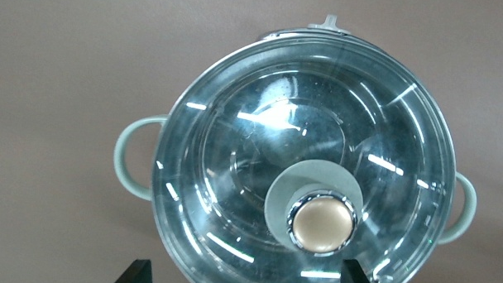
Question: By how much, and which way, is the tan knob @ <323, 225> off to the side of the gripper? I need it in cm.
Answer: right 4.4 cm

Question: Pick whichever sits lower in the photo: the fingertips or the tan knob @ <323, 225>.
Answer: the fingertips

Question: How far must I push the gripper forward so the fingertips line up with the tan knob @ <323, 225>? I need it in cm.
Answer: 3.0 cm

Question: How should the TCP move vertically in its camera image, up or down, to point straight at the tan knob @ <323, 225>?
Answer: up

